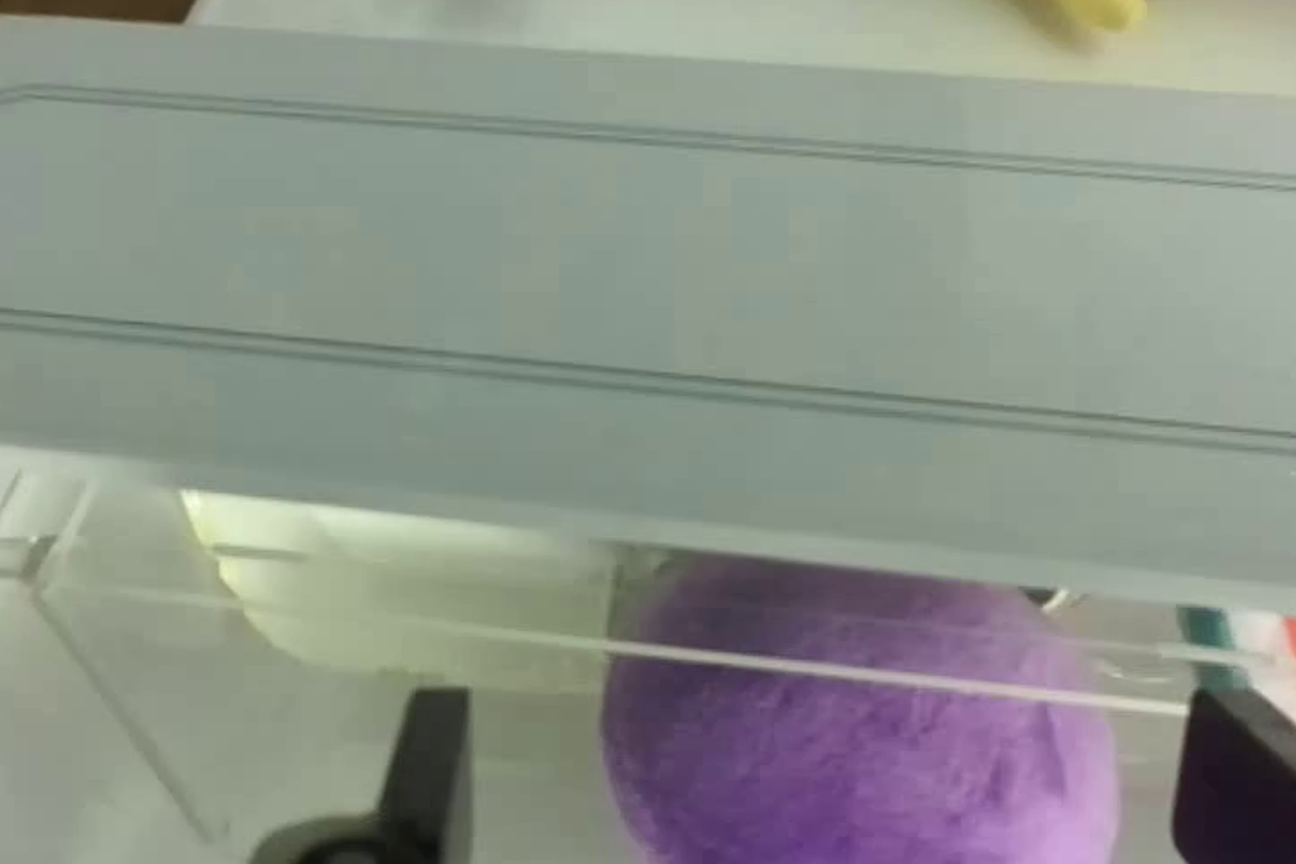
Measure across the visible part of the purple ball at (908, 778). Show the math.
Real size ≈ 7.4 cm
Opposite edges: (604, 746), (1117, 800)
Size in the image = √((1117 − 604)² + (800 − 746)²) = 516 px
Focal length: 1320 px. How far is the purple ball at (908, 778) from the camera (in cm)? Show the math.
Depth = focal length × real size / size in the image = 1320 × 7.4 / 516 = 18.9 cm
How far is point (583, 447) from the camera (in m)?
0.16
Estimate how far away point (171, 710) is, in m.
0.24
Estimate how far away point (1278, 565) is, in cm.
14.5
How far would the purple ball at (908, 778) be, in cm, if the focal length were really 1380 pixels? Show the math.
Depth = focal length × real size / size in the image = 1380 × 7.4 / 516 = 19.8 cm
